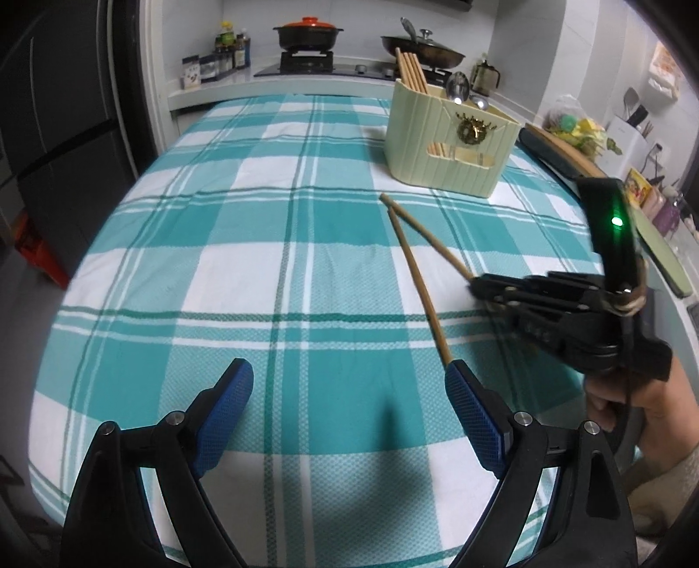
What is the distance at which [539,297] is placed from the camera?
0.461ft

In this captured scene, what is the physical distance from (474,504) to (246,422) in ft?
0.50

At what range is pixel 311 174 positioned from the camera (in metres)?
0.31

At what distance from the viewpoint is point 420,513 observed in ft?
0.37

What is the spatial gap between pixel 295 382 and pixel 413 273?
0.436 ft

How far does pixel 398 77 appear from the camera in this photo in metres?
0.69

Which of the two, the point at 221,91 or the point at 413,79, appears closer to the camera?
the point at 413,79

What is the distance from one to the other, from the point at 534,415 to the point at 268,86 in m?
0.82

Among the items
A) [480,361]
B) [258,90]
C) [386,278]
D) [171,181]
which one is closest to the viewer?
[480,361]

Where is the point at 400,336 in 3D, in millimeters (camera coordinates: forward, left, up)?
(189, -38, -34)

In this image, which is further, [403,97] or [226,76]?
[226,76]

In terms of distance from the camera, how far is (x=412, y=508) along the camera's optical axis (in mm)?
115

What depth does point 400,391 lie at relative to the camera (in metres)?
0.16

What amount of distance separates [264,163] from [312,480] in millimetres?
355

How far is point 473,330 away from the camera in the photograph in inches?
7.72

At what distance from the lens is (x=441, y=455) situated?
13.6 centimetres

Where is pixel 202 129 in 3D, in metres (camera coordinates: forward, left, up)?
(0.422, 0.296, 0.326)

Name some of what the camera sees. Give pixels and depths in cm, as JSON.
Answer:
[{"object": "cream ribbed plastic holder", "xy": [449, 140], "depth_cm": 26.9}, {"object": "table", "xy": [227, 245], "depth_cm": 22.8}]
